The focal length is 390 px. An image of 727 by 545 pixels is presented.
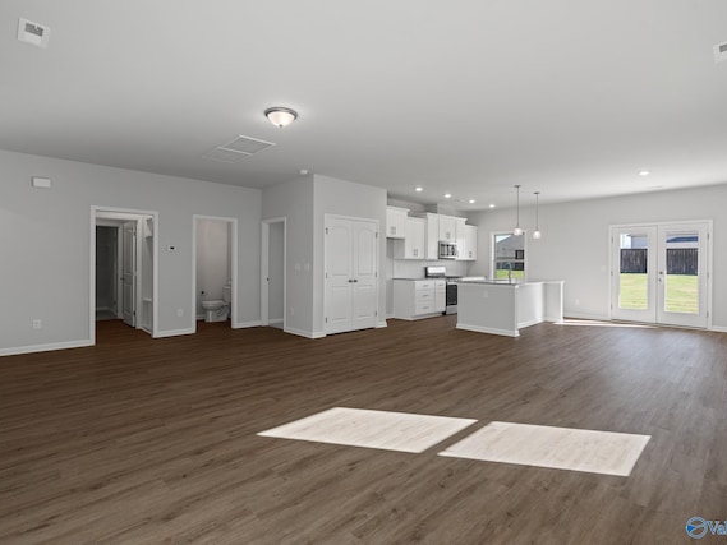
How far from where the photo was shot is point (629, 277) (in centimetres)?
837

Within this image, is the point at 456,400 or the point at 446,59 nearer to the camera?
the point at 446,59

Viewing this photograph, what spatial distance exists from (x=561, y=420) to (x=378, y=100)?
3099 millimetres

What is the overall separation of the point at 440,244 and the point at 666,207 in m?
4.49

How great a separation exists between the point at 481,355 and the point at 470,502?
11.3ft

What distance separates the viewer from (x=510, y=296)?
6.82 m

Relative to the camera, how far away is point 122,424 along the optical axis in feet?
9.81

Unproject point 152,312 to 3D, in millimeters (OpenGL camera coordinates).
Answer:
(-3528, -662, -6499)

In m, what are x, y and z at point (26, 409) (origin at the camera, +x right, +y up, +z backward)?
(-2.87, -1.16, -3.28)

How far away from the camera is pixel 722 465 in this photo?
97.0 inches

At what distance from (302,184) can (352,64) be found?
154 inches

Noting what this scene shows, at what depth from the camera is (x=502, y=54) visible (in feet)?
9.08

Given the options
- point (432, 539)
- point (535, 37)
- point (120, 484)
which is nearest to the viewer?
point (432, 539)

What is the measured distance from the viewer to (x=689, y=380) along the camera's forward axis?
4241 mm

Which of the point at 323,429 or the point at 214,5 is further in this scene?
the point at 323,429

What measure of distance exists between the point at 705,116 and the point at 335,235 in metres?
4.87

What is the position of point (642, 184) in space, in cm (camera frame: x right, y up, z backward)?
(499, 158, -717)

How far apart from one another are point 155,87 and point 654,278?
30.1 feet

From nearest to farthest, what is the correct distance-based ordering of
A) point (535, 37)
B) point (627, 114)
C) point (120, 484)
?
1. point (120, 484)
2. point (535, 37)
3. point (627, 114)

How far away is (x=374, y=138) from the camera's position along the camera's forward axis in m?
4.60

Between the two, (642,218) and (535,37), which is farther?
(642,218)

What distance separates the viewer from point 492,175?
6.52 meters

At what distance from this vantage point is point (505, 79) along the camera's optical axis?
10.3ft
